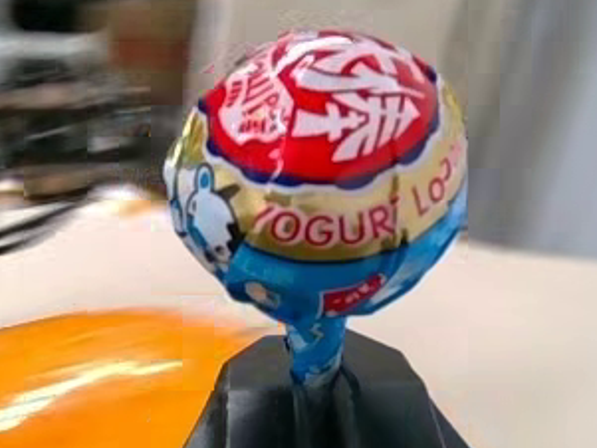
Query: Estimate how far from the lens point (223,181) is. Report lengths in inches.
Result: 3.0 in, roughly.
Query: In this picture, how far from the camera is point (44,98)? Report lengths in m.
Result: Point (44,98) sits about 0.335 m away.
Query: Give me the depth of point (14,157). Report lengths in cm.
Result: Around 34.3 cm.
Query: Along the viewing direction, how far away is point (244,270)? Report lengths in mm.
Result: The depth is 77 mm.
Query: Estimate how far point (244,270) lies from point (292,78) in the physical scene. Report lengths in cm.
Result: Approximately 1.9 cm.
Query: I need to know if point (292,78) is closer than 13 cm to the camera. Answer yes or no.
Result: Yes.
